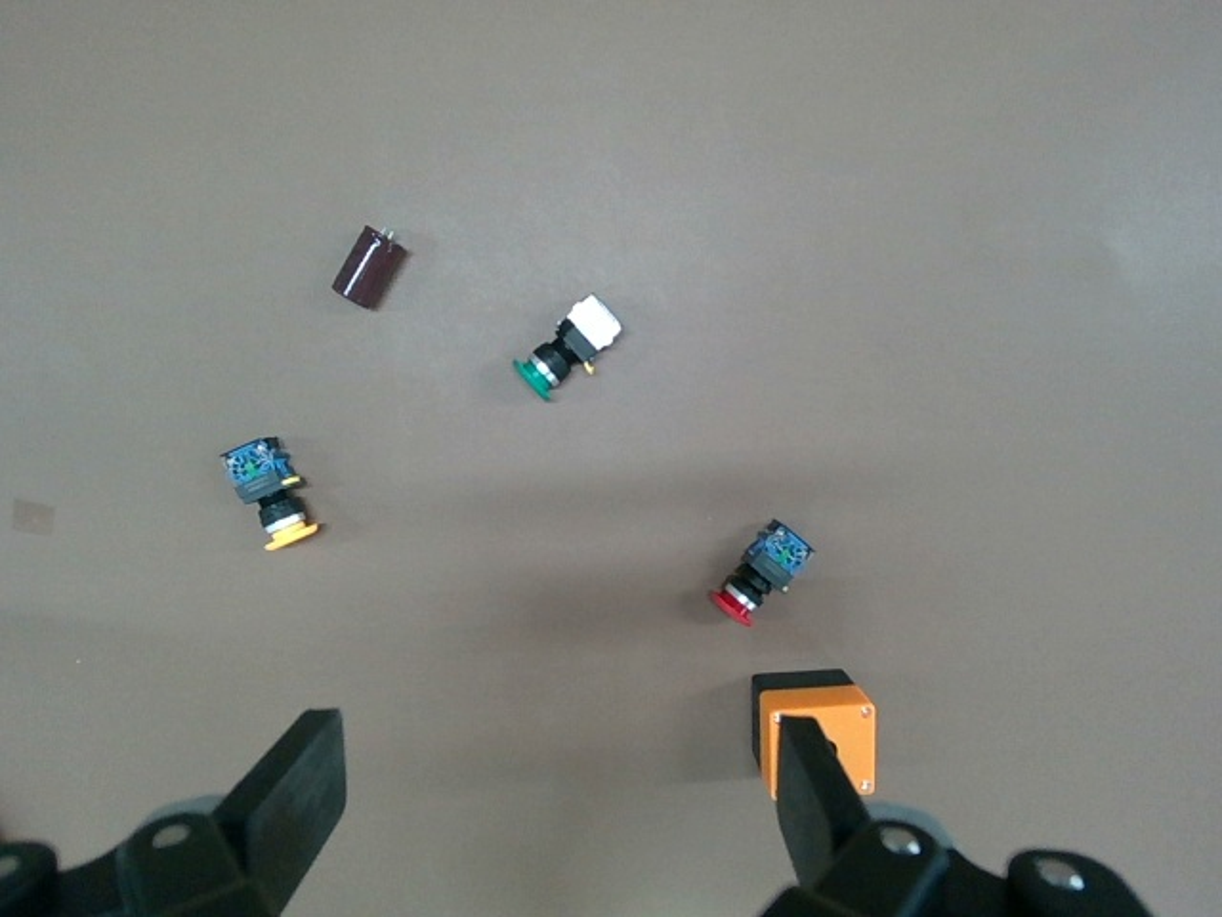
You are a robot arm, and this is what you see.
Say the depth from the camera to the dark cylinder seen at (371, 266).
The depth is 51.2 centimetres.

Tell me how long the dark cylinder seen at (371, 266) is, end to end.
Probably 5.4 centimetres.

